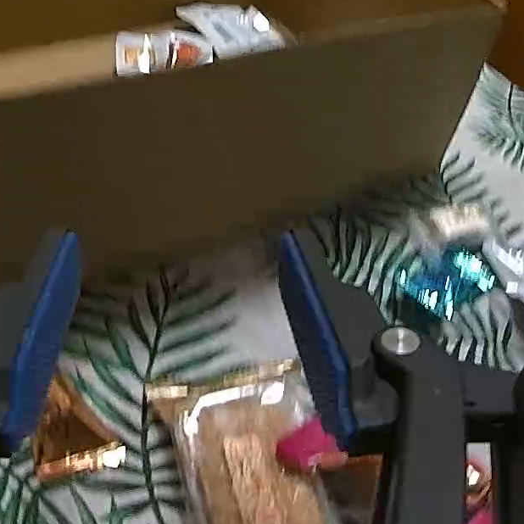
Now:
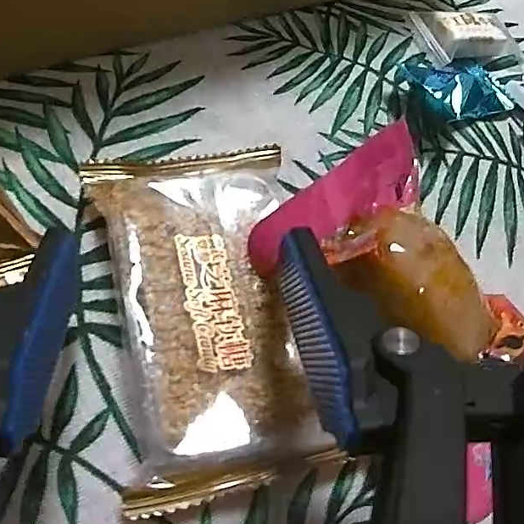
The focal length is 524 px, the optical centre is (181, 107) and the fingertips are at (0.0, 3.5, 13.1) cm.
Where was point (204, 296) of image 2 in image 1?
[245, 482]
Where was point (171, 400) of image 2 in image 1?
out of view
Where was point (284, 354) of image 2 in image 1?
[303, 516]
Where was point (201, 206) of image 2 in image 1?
[241, 412]
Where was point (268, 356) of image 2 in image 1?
[292, 518]
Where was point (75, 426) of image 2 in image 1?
out of view
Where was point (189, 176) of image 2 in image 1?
[231, 389]
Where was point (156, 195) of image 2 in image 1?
[207, 407]
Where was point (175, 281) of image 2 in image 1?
[224, 471]
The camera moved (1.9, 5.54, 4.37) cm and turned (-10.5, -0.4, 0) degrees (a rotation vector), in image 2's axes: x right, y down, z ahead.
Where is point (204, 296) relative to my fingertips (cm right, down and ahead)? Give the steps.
Same point in image 1: (245, 482)
Lens distortion: too large to triangulate
Depth ≈ 13.1 cm
Right of the camera ≈ 0.6 cm
Down from the camera ≈ 5.0 cm
From the fingertips = (right, down, depth) - fingertips = (0.6, 5.0, 13.1) - (0.0, 3.5, 13.1) = (0.6, 1.5, 0.0) cm
Between the fingers? maybe
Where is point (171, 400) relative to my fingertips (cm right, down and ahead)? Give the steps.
Same point in image 1: out of view, so can't triangulate
Depth ≈ 11.2 cm
Right of the camera ≈ -0.2 cm
Down from the camera ≈ 7.1 cm
From the fingertips = (right, down, depth) - fingertips = (-0.2, 7.1, 11.2) - (0.0, 3.5, 13.1) = (-0.2, 3.6, -1.9) cm
Between the fingers? no
